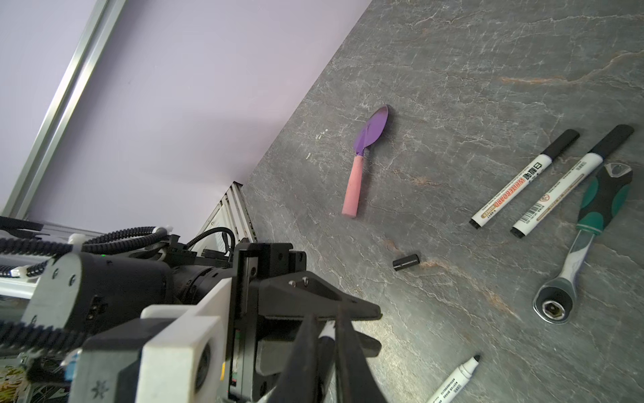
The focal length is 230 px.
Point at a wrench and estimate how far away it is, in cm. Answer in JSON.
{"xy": [589, 227], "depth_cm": 21.1}
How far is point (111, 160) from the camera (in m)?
0.53
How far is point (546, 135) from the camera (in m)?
0.26
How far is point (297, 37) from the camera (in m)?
0.55
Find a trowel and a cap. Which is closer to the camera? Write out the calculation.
Trowel: at (355, 180), depth ≈ 38.6 cm
Cap: at (406, 262), depth ≈ 30.6 cm
Depths: 30.6 < 38.6
Closer: cap
